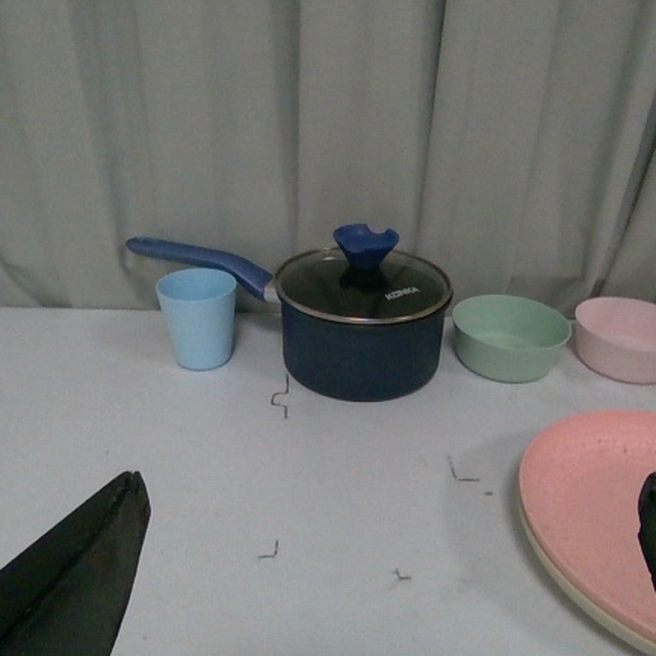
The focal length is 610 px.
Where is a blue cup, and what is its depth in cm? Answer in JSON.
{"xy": [203, 322], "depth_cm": 57.1}
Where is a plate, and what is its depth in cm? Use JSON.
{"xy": [587, 466], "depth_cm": 46.9}
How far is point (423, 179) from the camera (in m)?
0.603
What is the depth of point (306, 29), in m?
0.518
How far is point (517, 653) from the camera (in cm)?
34.6
